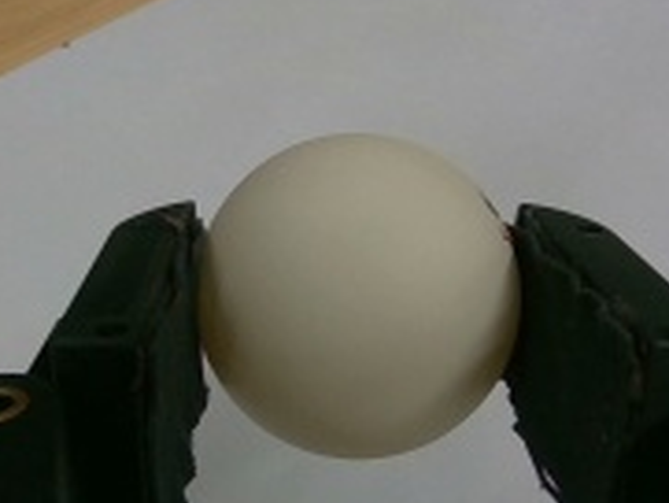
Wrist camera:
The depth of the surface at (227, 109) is 26 centimetres.
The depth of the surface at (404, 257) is 8 centimetres.
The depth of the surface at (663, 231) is 25 centimetres.
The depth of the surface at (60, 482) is 6 centimetres.
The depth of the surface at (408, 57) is 28 centimetres.
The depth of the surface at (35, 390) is 7 centimetres.
